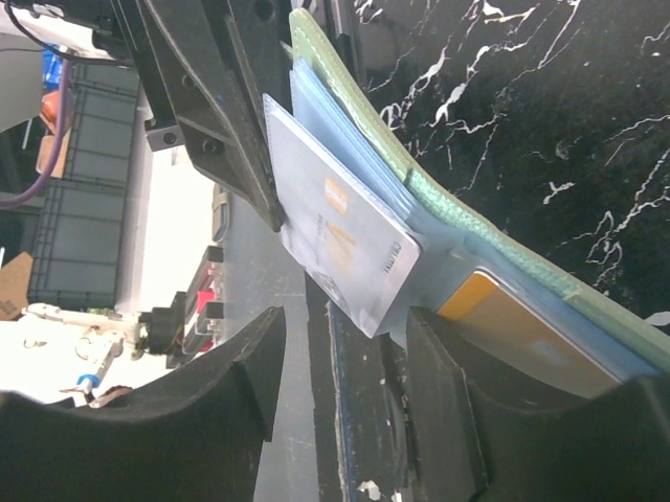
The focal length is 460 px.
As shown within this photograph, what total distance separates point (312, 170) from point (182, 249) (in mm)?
2369

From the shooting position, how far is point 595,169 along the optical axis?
180 mm

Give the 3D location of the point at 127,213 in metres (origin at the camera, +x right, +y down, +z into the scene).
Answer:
(-1.061, -0.189, 2.354)

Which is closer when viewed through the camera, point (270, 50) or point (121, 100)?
point (270, 50)

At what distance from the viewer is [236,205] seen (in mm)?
788

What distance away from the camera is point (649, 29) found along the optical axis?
0.540 feet

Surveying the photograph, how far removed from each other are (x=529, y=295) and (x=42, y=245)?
96.98 inches

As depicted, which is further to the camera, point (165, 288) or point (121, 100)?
point (121, 100)

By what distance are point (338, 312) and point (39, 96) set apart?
1.051 m

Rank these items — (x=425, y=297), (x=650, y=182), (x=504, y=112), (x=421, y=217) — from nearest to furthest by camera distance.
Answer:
1. (x=421, y=217)
2. (x=425, y=297)
3. (x=650, y=182)
4. (x=504, y=112)

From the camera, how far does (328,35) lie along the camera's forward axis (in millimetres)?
467

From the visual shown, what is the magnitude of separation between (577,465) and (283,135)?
0.104 m

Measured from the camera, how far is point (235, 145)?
0.564 feet

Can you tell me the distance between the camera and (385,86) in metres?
0.348

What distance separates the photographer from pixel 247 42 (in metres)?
0.168

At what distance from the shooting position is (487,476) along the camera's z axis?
0.227 ft

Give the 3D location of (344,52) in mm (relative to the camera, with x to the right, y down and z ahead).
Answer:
(10, -188, 431)

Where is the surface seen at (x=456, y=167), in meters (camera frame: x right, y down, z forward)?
(0.071, -0.048, 0.260)

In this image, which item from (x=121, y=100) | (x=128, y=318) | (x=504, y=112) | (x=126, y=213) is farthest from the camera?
(x=121, y=100)

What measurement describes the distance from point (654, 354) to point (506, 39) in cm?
18.5

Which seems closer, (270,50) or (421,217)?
(421,217)

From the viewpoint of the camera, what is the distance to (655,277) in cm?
15.4

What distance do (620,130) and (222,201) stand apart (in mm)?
731
